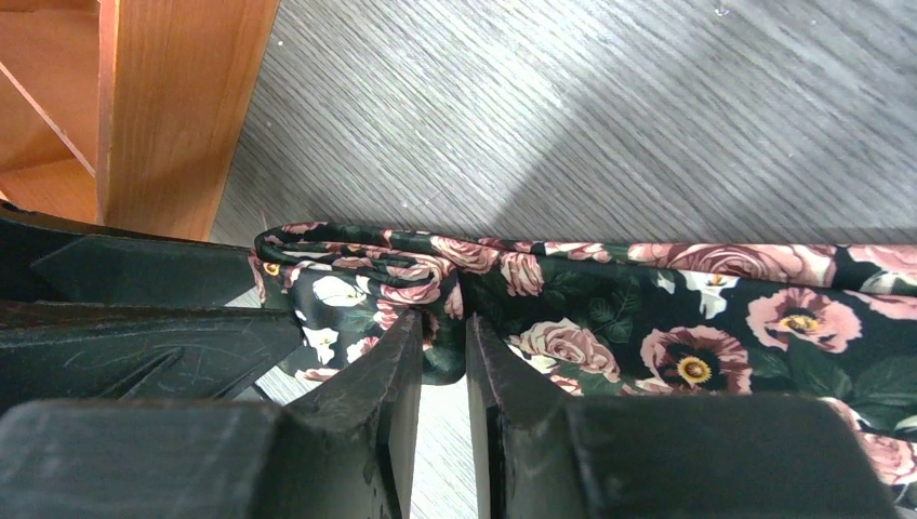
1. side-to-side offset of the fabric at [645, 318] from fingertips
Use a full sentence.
In the left-right direction, the fabric is displaced from the claw by 4.9 cm to the right.
